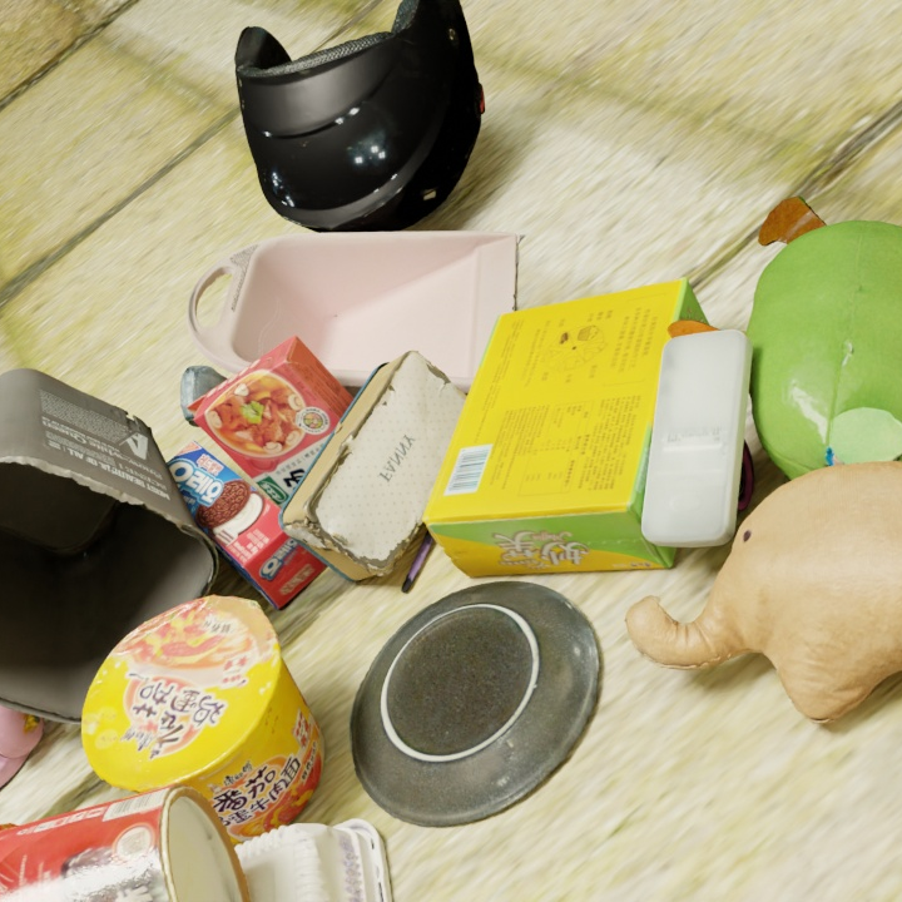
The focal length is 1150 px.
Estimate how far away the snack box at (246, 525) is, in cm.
95.9
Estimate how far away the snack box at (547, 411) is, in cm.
80.3
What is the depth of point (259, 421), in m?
0.912
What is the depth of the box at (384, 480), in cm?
86.8
